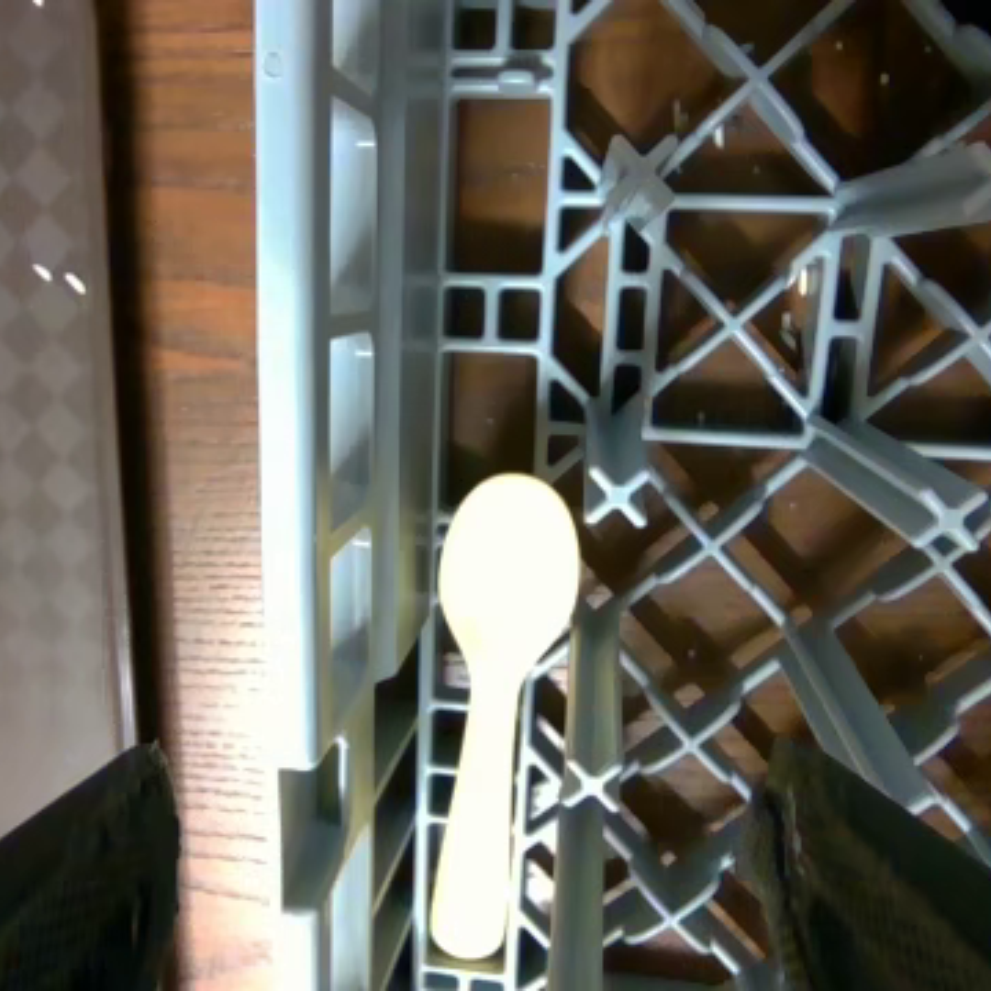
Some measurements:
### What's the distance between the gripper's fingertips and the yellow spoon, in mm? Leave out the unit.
116

